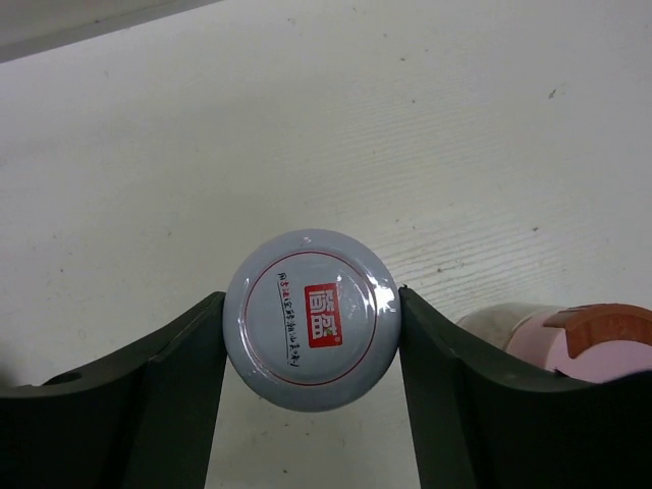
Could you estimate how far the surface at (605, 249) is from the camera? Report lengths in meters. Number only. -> 0.226
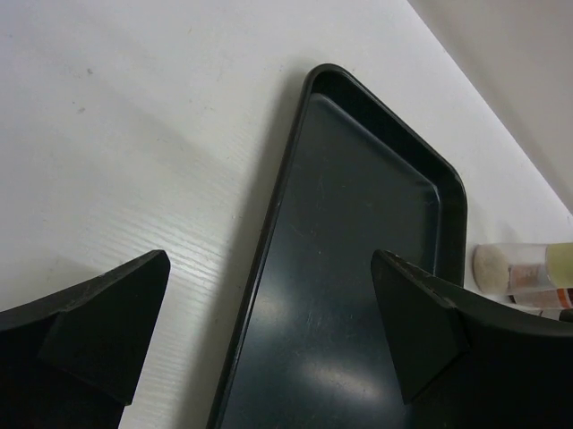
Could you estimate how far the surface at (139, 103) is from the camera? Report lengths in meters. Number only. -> 0.209
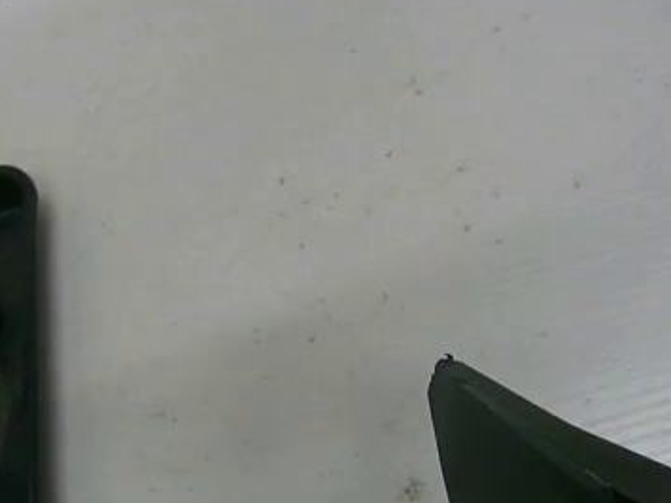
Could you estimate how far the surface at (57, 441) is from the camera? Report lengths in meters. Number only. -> 0.331
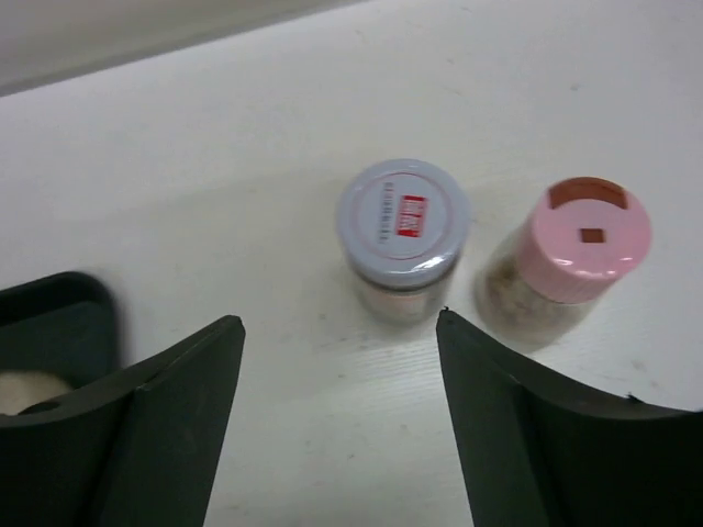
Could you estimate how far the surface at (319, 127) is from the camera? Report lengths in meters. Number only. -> 0.337
